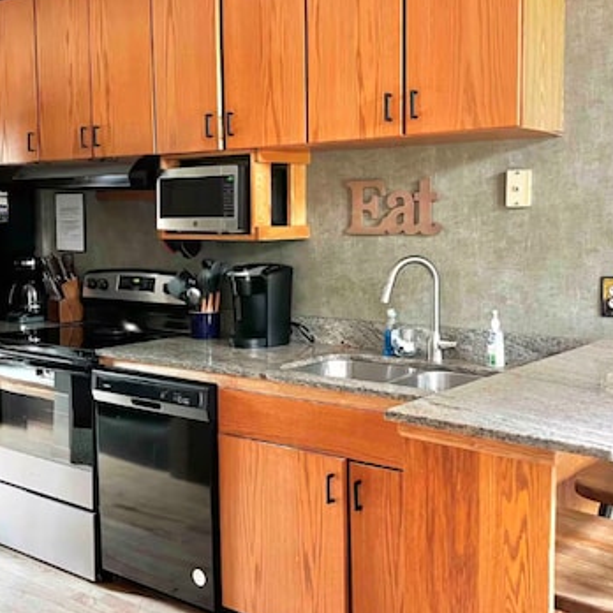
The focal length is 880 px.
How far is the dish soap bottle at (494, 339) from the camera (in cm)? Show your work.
Opposite edges: (495, 309), (496, 369)
Physical size ≈ 18.9 cm
Size in the image = √((496 − 495)² + (369 − 309)²) = 60 px
Depth = focal length × physical size / size in the image = 880 × 18.9 / 60 = 277.2 cm
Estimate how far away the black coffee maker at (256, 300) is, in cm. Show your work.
Opposite edges: (260, 263), (260, 347)
Physical size ≈ 30.3 cm
Size in the image = 347 − 263 = 84 px
Depth = focal length × physical size / size in the image = 880 × 30.3 / 84 = 317.4 cm
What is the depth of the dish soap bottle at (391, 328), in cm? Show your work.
Opposite edges: (392, 307), (390, 356)
Physical size ≈ 16.9 cm
Size in the image = √((392 − 390)² + (356 − 307)²) = 49 px
Depth = focal length × physical size / size in the image = 880 × 16.9 / 49 = 303.5 cm
